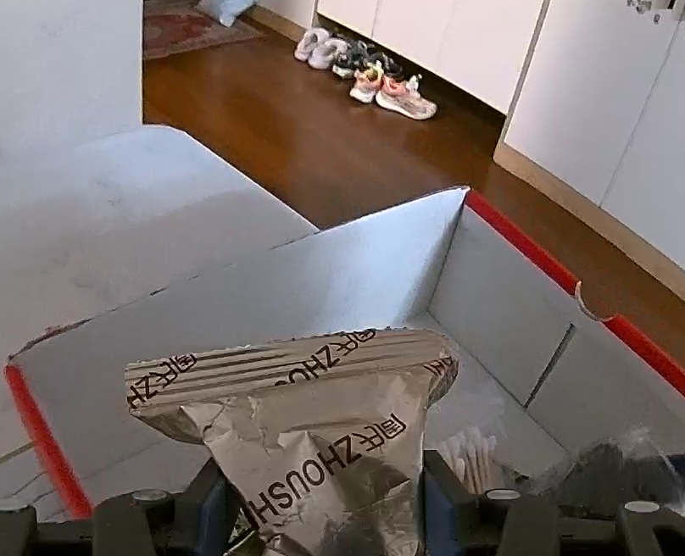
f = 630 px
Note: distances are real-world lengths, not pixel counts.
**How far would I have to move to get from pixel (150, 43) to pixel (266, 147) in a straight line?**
0.93 meters

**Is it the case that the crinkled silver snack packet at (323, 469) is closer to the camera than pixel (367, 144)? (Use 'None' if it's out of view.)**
yes

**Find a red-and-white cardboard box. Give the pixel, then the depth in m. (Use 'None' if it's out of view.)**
(518, 249), 0.36 meters

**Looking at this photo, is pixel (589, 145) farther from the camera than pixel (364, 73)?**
no

